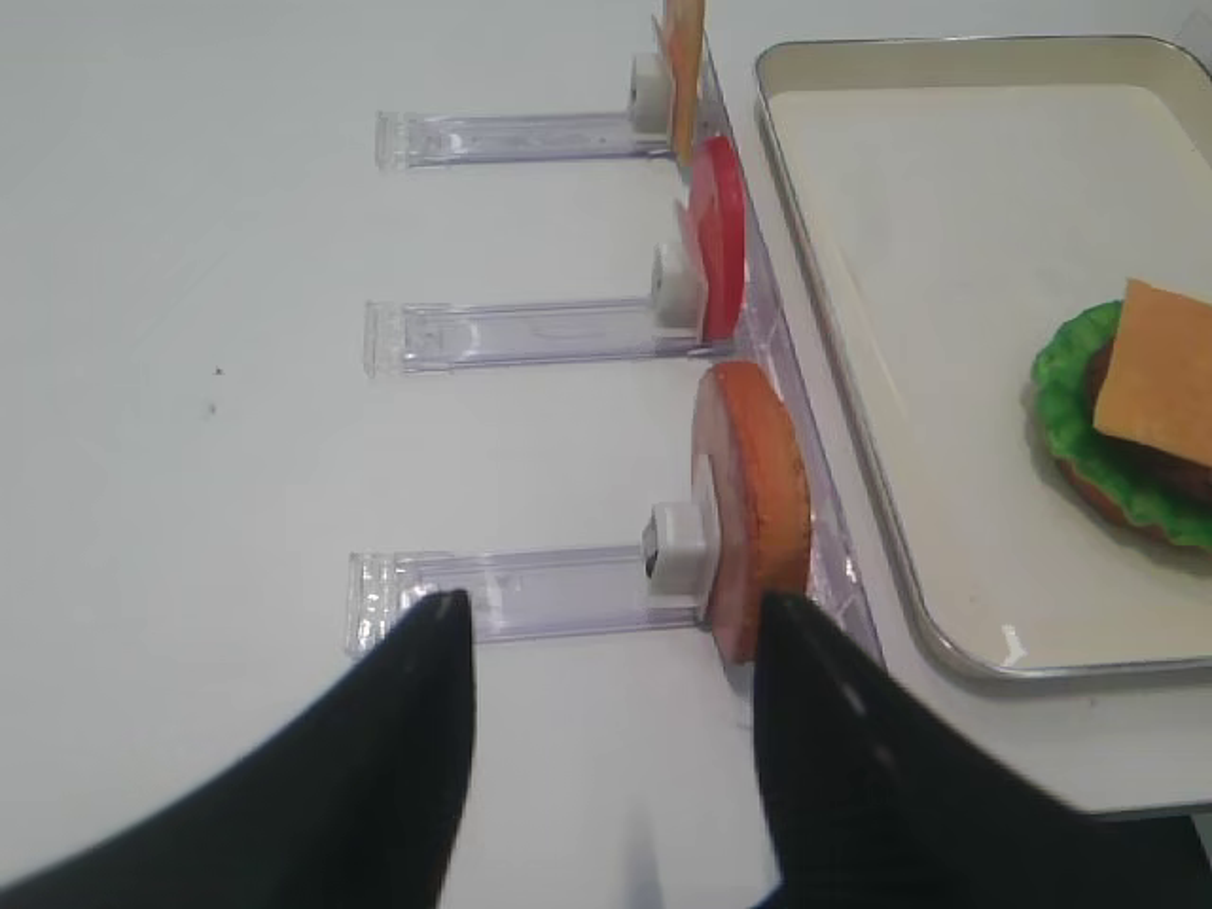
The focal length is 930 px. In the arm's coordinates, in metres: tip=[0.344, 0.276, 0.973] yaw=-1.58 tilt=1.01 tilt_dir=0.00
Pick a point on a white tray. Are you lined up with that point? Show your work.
White tray: at (981, 188)
Going straight down, the gripper lands at: (612, 902)
Error right in the picture ≈ 0.192 m
Error up in the picture ≈ 0.328 m
Picture right, in the arm's axes = (cos(yaw), sin(yaw)) = (cos(-1.58), sin(-1.58)) = (-0.009, -1.000)
Picture up, in the arm's axes = (-sin(yaw), cos(yaw)) = (1.000, -0.009)
Move = error right · picture right + error up · picture up = 0.192 · (-0.009, -1.000) + 0.328 · (1.000, -0.009) = (0.326, -0.195) m
Goal = tip + move = (0.344, 0.276) + (0.326, -0.195) = (0.670, 0.081) m
Distance to move = √(0.326² + (-0.195)²) = 0.380 m
Lined up (within 0.02 m)? 0.380 ≥ 0.02, so no
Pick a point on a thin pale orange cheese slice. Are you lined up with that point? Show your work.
Thin pale orange cheese slice: at (1156, 398)
Going straight down, the gripper lands at: (612, 902)
Error right in the picture ≈ 0.197 m
Error up in the picture ≈ 0.155 m
Picture right, in the arm's axes = (cos(yaw), sin(yaw)) = (cos(-1.58), sin(-1.58)) = (-0.009, -1.000)
Picture up, in the arm's axes = (-sin(yaw), cos(yaw)) = (1.000, -0.009)
Move = error right · picture right + error up · picture up = 0.197 · (-0.009, -1.000) + 0.155 · (1.000, -0.009) = (0.153, -0.198) m
Goal = tip + move = (0.344, 0.276) + (0.153, -0.198) = (0.497, 0.078) m
Distance to move = √(0.153² + (-0.198)²) = 0.250 m
Lined up (within 0.02 m)? 0.250 ≥ 0.02, so no
